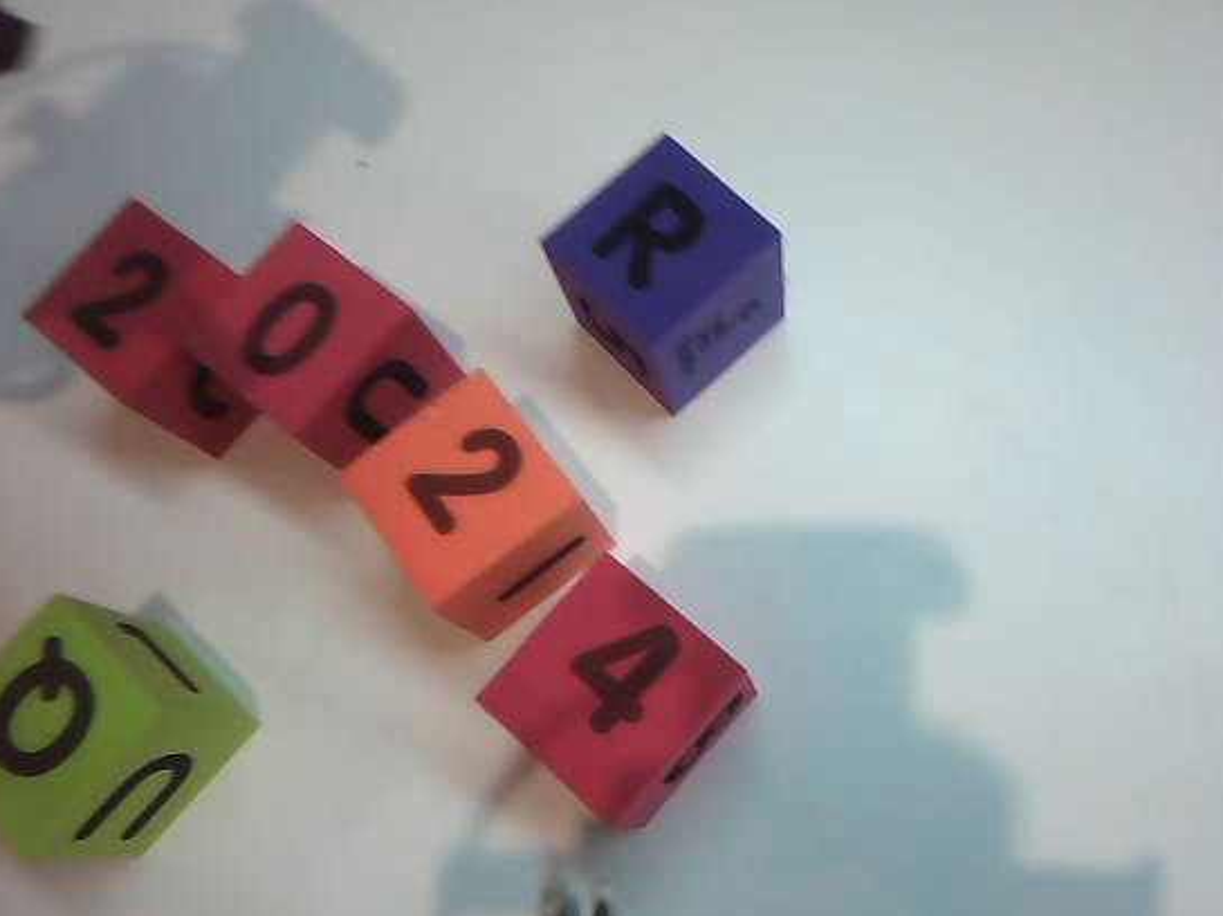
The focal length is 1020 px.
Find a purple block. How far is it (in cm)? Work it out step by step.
Location: (665, 268)
Edges: (599, 191), (748, 350)
Size in pixels = √((748 − 599)² + (350 − 191)²) = 218 px
Real size ≈ 6.7 cm
Depth = focal length × real size / size in pixels = 1020 × 6.7 / 218 = 31.3 cm
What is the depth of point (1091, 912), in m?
0.28
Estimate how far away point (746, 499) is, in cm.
32.0
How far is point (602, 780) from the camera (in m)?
0.25
